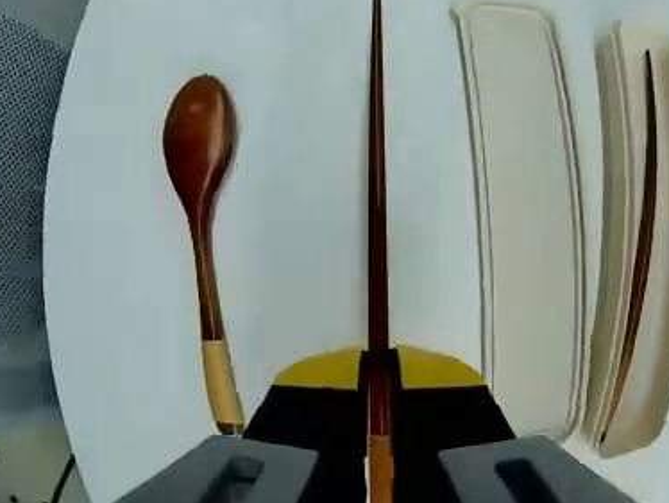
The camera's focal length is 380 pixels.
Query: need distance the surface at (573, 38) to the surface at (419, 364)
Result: around 19.0 cm
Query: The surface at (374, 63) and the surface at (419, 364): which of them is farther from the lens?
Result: the surface at (374, 63)
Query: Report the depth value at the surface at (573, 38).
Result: around 15.4 cm
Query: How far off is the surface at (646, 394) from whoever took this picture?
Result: around 14.6 cm
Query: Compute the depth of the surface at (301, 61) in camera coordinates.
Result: around 17.0 cm
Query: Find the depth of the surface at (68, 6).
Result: around 19.7 cm
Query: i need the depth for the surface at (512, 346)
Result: around 16.9 cm
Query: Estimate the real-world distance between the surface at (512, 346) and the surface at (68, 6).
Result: around 38.1 cm
